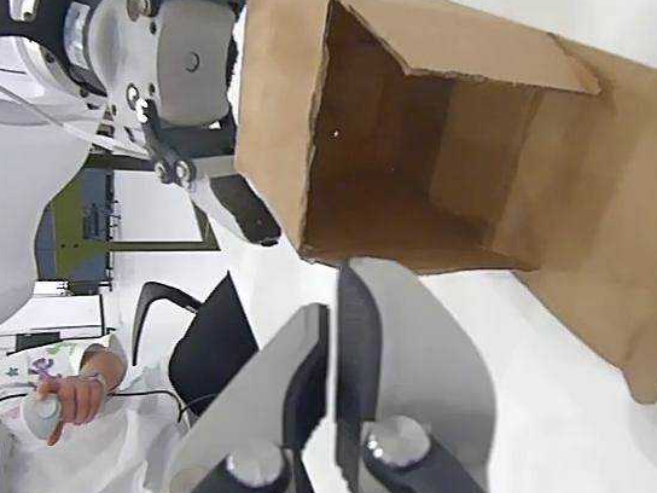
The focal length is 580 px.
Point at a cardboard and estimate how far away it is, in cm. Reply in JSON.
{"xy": [420, 132], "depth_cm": 24.2}
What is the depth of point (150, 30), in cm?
24.3
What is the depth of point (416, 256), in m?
0.197
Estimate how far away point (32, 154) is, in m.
0.408
